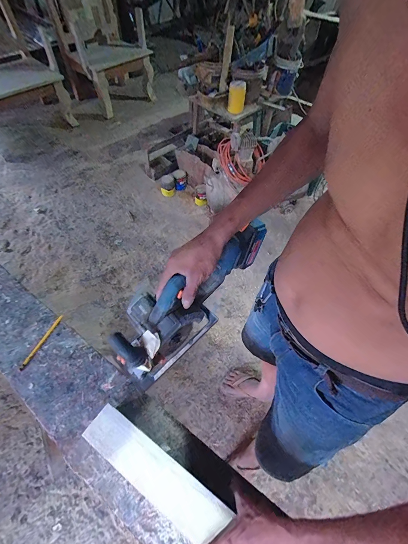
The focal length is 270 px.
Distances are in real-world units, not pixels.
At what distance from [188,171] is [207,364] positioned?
1.401 m

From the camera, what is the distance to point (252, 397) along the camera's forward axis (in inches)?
49.14

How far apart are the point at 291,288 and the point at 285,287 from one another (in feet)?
0.043

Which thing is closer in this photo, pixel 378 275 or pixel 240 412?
pixel 378 275

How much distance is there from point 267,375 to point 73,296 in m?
1.129

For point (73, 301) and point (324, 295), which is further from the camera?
point (73, 301)

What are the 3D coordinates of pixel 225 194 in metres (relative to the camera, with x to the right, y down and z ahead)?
(0.137, -0.482, 1.674)

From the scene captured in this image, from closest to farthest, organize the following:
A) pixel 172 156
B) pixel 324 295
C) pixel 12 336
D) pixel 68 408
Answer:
pixel 324 295 < pixel 68 408 < pixel 12 336 < pixel 172 156

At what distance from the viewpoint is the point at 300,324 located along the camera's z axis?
0.406m

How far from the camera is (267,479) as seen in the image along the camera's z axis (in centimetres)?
110.0

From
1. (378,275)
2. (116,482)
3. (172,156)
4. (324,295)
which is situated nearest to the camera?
(378,275)

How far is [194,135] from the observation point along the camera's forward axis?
2004mm

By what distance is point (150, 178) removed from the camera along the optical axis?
210.0cm

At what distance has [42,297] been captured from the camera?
151.4cm

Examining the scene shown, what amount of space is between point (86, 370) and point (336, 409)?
57.5 centimetres

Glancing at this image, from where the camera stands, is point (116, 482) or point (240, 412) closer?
point (116, 482)

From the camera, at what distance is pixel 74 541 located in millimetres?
973

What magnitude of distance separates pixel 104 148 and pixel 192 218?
1.153 metres

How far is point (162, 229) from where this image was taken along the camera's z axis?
184.7 centimetres

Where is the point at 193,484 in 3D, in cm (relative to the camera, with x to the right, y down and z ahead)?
(-2.0, 41.3, 52.1)

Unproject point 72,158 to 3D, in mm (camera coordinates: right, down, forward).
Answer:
(-1090, -936, 2216)

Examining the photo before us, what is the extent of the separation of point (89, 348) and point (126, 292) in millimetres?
867

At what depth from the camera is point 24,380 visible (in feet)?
2.195
